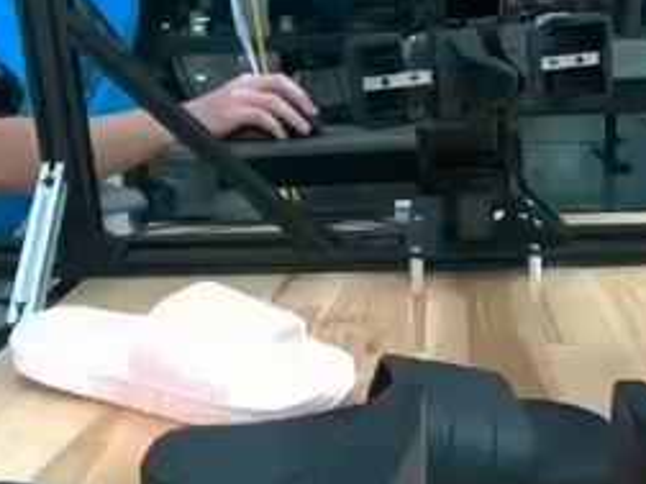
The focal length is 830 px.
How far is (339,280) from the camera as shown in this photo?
29.82 inches

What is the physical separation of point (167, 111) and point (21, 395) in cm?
28.9

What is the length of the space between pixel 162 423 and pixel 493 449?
22.8 cm

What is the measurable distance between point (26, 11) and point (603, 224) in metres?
0.558

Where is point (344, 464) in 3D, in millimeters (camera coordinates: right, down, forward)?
(2, 21, 80)

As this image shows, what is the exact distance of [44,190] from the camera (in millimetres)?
759

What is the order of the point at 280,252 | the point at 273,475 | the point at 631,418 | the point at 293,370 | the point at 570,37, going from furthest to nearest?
the point at 280,252, the point at 570,37, the point at 293,370, the point at 273,475, the point at 631,418

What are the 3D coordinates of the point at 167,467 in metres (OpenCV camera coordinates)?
(-0.073, 0.109, 0.411)

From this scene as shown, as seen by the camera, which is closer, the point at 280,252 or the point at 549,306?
the point at 549,306

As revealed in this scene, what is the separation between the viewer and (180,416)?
1.724ft

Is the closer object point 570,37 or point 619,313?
point 570,37

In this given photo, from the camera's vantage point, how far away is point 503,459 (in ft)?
1.236

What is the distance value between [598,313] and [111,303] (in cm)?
41.0

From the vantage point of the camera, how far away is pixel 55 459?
1.620ft

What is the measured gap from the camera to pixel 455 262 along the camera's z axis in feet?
2.478

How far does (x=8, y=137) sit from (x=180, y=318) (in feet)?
1.481

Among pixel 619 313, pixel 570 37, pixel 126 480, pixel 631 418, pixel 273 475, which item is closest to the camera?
pixel 631 418

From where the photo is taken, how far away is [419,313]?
0.667m

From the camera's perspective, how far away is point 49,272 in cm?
75.2

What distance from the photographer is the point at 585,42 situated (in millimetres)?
568

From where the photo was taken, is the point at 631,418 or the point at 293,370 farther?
the point at 293,370

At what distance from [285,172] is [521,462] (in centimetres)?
69.4

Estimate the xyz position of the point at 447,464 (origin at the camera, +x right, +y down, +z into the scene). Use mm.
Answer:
(58, 103, 377)
